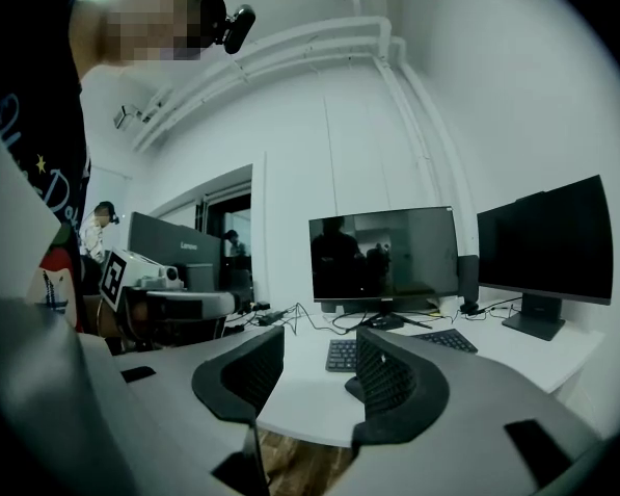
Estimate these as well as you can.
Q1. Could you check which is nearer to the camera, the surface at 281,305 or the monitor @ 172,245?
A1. The monitor @ 172,245

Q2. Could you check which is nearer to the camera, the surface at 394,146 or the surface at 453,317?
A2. The surface at 453,317

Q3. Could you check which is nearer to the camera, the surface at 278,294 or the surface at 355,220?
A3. The surface at 355,220

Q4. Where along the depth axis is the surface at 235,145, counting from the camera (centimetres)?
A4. Around 116.0 centimeters

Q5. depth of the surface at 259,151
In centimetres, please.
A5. Around 107.7 centimeters

